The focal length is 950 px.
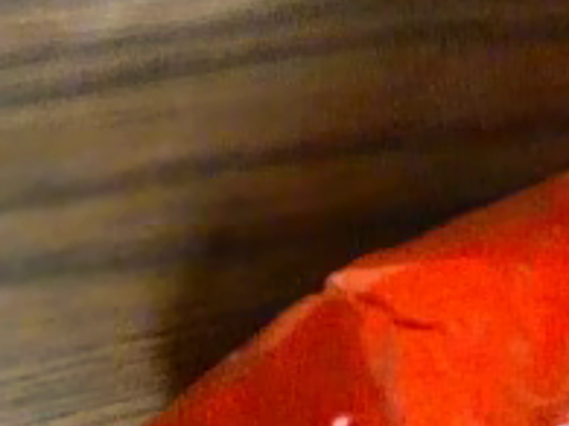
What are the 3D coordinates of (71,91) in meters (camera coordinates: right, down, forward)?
(-0.018, -0.010, 0.083)

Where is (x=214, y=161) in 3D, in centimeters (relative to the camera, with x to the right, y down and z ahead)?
(-0.7, -0.5, 9.2)

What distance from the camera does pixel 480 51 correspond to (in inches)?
3.76

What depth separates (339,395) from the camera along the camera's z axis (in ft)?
0.266

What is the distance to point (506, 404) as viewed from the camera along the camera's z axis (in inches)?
3.23

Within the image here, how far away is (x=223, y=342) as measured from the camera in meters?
0.105

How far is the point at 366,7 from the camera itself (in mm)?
88

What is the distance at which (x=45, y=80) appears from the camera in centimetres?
8.2

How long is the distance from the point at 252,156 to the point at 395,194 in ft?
0.058

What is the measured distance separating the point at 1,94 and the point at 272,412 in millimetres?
35

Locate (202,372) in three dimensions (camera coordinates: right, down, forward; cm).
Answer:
(-0.9, 1.8, 10.6)

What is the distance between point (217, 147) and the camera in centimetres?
9.1

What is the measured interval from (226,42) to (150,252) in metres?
0.023

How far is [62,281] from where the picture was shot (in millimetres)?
93

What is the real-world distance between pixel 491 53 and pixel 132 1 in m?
0.037

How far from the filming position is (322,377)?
0.082 metres
